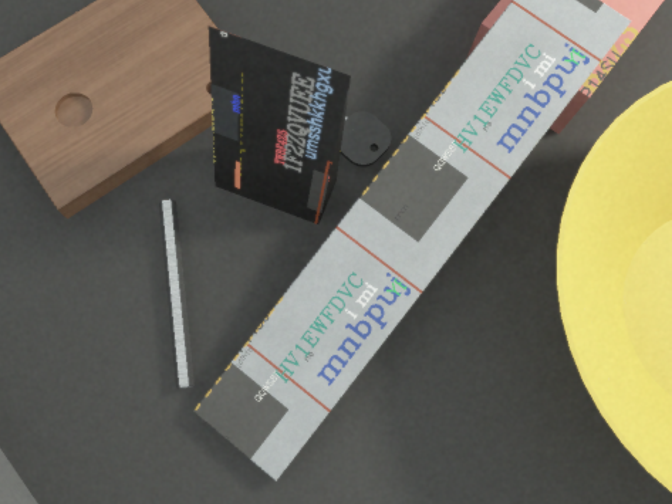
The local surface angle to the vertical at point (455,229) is 79°.
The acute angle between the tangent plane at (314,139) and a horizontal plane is 78°.
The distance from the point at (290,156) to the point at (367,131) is 0.06m.
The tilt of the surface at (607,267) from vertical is 40°.
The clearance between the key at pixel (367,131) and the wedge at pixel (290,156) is 0.01m.
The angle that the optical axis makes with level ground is 76°.
